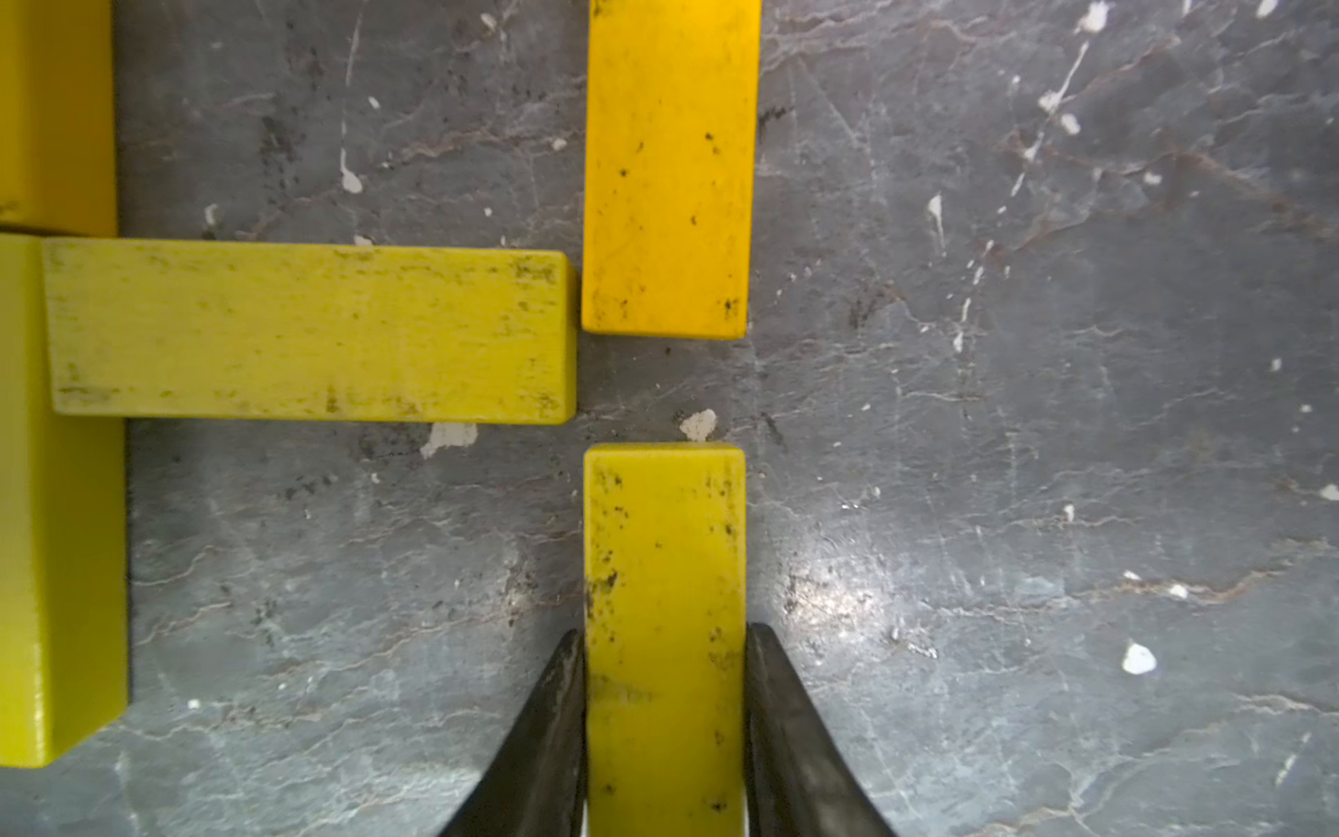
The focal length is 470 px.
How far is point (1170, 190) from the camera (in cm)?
9.9
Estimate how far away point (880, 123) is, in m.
0.10
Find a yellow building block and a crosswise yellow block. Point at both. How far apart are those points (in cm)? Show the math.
Yellow building block: at (671, 97), depth ≈ 7.9 cm
Crosswise yellow block: at (225, 329), depth ≈ 8.0 cm
Offset across the image ≈ 8.5 cm
Depth offset = 8.0 − 7.9 = 0.1 cm
Straight-line distance = √(offset across the image² + depth offset²) = √(8.5² + 0.1²) = 8.5 cm
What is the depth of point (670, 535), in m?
0.08
